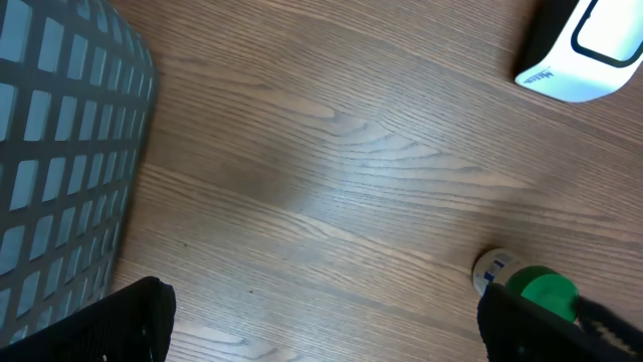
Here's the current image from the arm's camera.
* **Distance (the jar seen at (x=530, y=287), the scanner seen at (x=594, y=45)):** 0.24 m
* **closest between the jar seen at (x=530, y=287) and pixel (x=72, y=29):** Pixel (x=72, y=29)
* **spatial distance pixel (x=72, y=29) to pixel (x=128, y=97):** 0.09 m
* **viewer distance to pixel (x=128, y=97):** 0.26 m
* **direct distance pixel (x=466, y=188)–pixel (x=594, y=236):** 0.18 m
